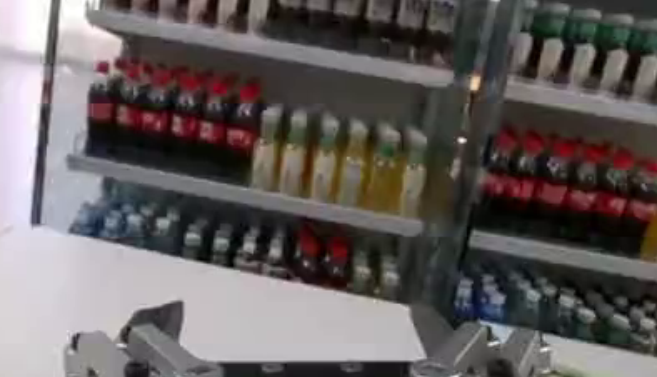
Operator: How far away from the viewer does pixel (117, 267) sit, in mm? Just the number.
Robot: 573
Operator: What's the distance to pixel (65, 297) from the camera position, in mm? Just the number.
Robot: 489
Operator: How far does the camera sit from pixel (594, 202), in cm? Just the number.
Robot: 138
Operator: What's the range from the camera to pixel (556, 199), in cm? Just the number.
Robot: 138
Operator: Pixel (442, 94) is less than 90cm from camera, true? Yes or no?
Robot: no
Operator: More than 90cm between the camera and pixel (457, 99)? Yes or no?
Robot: yes
